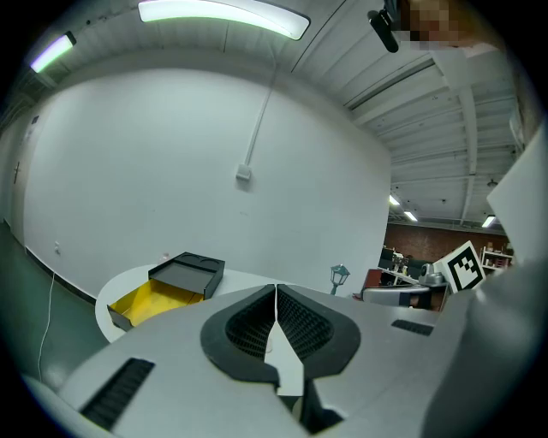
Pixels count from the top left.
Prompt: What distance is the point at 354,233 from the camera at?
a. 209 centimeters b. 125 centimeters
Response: b

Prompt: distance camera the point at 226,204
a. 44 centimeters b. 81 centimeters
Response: b

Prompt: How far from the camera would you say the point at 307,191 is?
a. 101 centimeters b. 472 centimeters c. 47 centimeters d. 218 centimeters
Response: a

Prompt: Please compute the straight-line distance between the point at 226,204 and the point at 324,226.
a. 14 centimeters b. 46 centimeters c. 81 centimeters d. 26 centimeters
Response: c

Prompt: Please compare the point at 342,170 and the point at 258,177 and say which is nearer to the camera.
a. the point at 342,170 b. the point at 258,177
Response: b

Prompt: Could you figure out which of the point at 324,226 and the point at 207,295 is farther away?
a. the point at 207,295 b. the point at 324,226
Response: b

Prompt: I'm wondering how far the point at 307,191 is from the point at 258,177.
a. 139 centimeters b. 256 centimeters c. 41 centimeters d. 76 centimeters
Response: c

